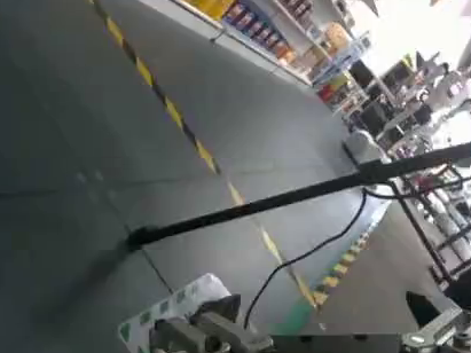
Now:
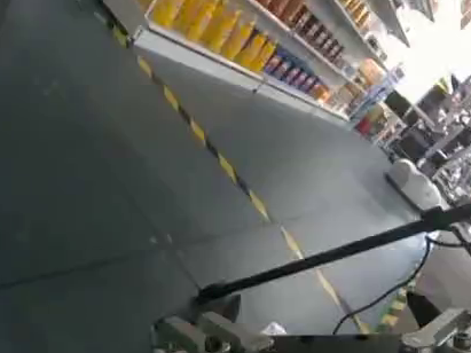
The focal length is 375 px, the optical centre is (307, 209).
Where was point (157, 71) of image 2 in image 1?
[102, 0]
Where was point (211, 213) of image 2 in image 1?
[151, 158]
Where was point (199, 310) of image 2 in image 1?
[130, 253]
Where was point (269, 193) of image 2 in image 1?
[219, 145]
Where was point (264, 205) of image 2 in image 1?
[211, 157]
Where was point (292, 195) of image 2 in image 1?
[243, 151]
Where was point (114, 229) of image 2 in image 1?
[34, 160]
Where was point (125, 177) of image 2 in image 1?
[53, 107]
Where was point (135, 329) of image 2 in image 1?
[52, 265]
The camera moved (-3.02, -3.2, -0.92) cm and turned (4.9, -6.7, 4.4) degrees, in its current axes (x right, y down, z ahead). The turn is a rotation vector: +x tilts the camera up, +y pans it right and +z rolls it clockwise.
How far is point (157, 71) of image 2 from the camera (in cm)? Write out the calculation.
Same point in image 1: (102, 0)
Lens distortion: small
Corrected for the turn = (102, 0) rotated by (-4.9, 6.7, -4.4) degrees = (150, 63)
Parallax in y = 63 − 71 = -8 px, too small to triangulate
Depth ≈ 141.6 cm
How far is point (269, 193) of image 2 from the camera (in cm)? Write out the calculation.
Same point in image 1: (219, 145)
Lens distortion: small
Corrected for the turn = (219, 145) rotated by (-4.9, 6.7, -4.4) degrees = (262, 184)
Parallax in y = 184 − 193 = -9 px, too small to triangulate
Depth ≈ 137.1 cm
